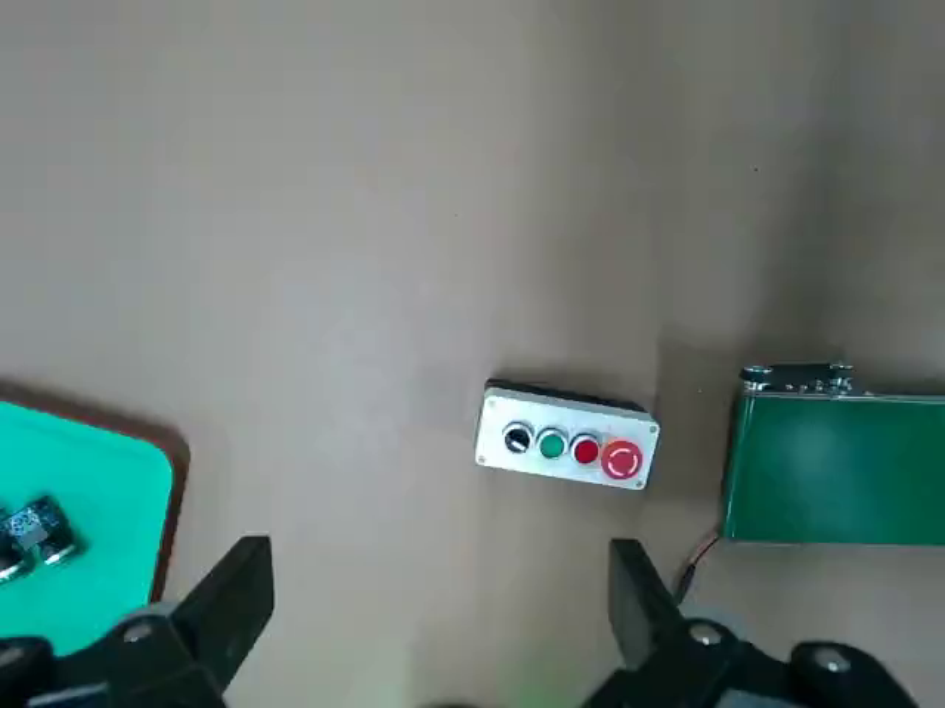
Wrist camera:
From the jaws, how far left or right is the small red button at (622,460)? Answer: right 14.1 cm
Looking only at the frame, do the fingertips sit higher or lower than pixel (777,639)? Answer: higher
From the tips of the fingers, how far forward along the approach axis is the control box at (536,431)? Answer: 39.1 cm
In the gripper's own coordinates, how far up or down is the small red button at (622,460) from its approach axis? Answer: down 9.2 cm
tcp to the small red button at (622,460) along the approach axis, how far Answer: 38.1 cm
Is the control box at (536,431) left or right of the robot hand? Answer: right
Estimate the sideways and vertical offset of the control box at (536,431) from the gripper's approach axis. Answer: right 6.1 cm; down 6.6 cm
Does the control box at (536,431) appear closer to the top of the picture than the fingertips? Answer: yes
